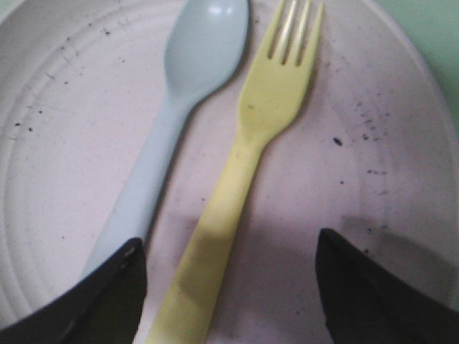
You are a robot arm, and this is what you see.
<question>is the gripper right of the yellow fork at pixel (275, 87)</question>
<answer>no</answer>
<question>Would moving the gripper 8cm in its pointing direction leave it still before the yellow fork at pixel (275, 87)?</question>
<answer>no</answer>
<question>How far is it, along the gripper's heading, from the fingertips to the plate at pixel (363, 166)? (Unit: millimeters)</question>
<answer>Roughly 31mm.</answer>
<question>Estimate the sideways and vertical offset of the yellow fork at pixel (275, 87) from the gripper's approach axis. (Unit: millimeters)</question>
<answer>Shift 16mm right and 49mm up.</answer>
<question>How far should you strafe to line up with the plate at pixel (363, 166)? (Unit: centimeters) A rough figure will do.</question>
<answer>Approximately 5cm right.</answer>
